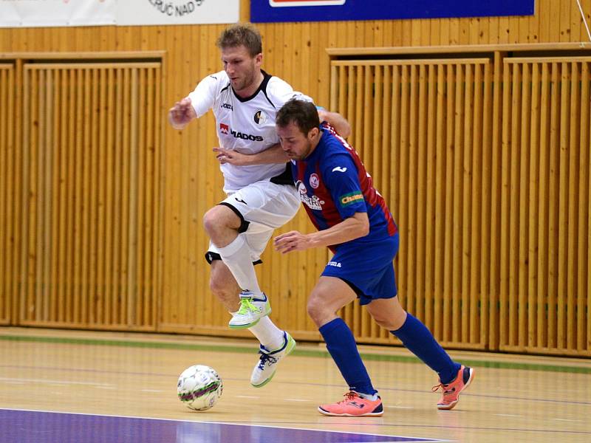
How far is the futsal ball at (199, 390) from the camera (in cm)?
1034.4
